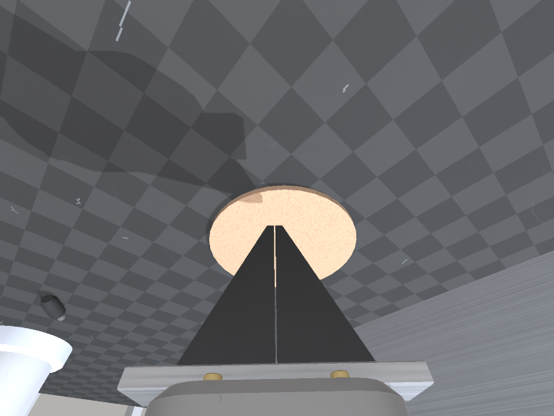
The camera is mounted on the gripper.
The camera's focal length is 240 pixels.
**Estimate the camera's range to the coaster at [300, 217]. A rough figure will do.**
From where the picture was taken, the coaster at [300, 217] is about 0.15 meters away.

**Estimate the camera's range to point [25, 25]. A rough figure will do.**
From where the picture was taken, point [25, 25] is about 0.09 meters away.

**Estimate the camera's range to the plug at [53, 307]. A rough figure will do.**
From where the picture was taken, the plug at [53, 307] is about 0.21 meters away.

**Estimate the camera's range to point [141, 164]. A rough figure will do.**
From where the picture was taken, point [141, 164] is about 0.13 meters away.

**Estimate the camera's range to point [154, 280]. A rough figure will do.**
From where the picture was taken, point [154, 280] is about 0.20 meters away.

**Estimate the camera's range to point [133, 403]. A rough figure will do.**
From where the picture was taken, point [133, 403] is about 0.48 meters away.

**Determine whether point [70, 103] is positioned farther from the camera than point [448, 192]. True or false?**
False

